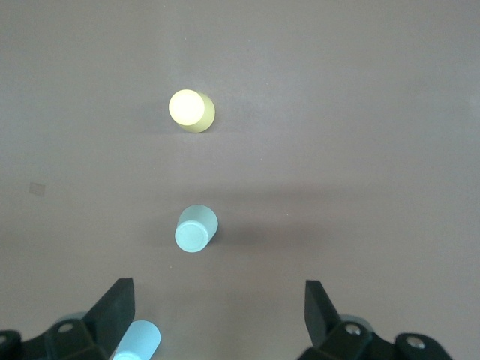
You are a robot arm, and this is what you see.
> Based on the image, is the blue cup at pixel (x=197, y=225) less than 10 cm across?
Yes.
> Going by the picture alone, is the blue cup up or down from the small yellow plastic tumbler? One word.
Down.
